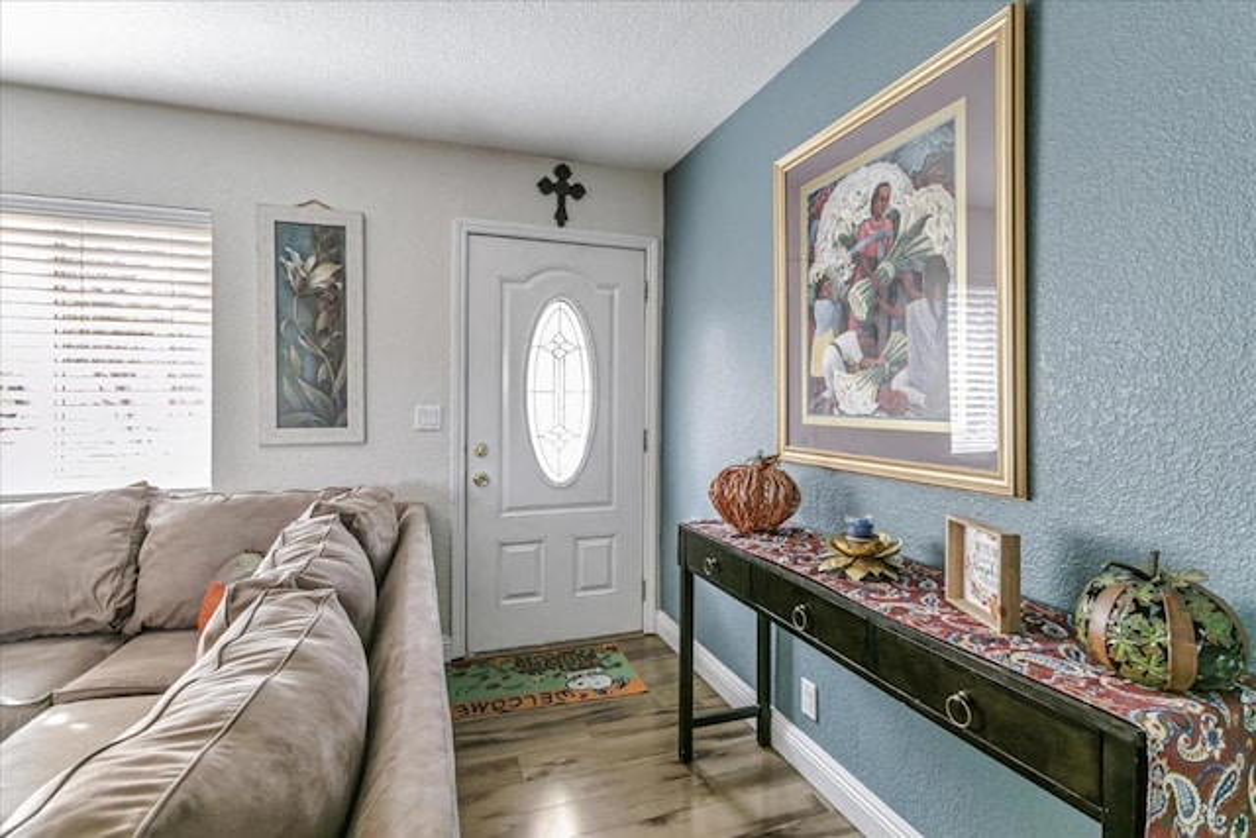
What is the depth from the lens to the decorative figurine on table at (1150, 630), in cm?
89.8
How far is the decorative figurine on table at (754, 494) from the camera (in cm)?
193.7
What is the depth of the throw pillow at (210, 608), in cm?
193.7
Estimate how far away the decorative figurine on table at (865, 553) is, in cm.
152.4
